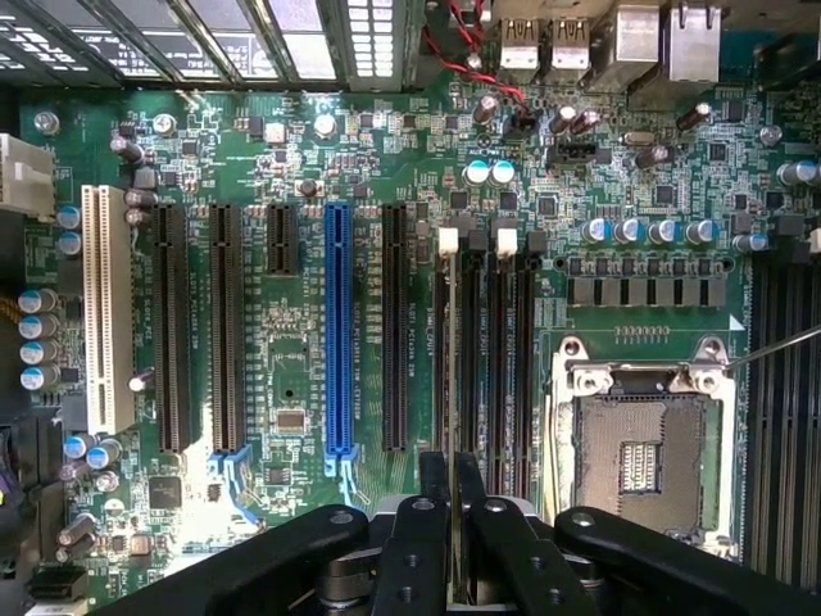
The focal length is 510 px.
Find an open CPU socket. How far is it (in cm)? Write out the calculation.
Location: (642, 449)
Edge pixels: (545, 445), (733, 445)
Span in pixels = 733 - 545 = 188 px
Physical span ≈ 7.6 cm
Depth = focal length × physical span / span in pixels = 510 × 7.6 / 188 = 20.6 cm
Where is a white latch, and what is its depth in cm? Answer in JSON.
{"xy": [503, 239], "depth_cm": 17.2}
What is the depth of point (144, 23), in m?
0.14
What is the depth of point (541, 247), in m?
0.17
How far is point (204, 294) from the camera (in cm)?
18.7
